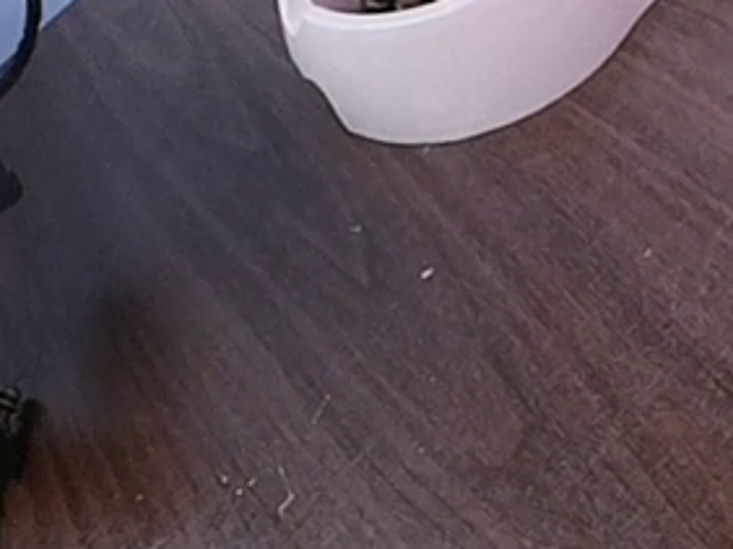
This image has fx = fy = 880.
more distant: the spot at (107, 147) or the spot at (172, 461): the spot at (107, 147)
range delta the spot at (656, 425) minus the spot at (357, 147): -0.11 metres
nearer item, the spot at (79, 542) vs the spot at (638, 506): the spot at (638, 506)
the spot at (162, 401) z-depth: 0.33 metres
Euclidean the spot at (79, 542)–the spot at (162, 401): 0.06 metres
